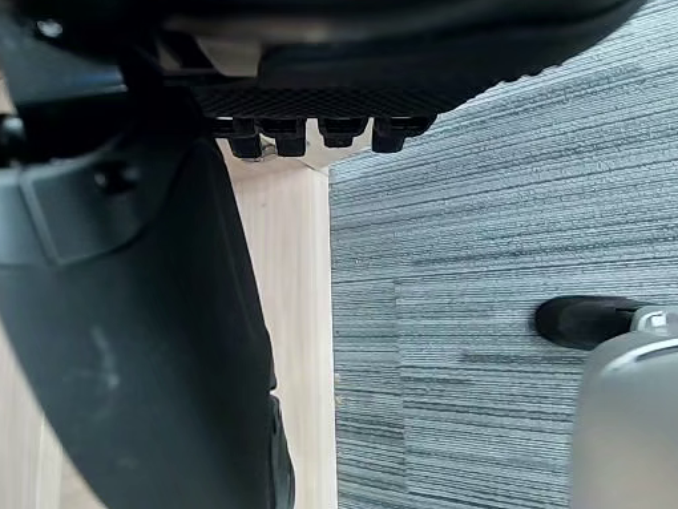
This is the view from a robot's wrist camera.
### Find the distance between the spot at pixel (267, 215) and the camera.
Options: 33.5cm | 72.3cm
72.3cm

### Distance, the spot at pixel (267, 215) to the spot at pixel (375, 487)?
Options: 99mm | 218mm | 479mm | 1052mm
479mm

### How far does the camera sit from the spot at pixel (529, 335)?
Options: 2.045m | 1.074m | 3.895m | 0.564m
0.564m

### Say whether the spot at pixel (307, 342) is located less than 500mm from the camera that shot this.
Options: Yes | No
No

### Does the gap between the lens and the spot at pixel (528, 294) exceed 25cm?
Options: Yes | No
Yes

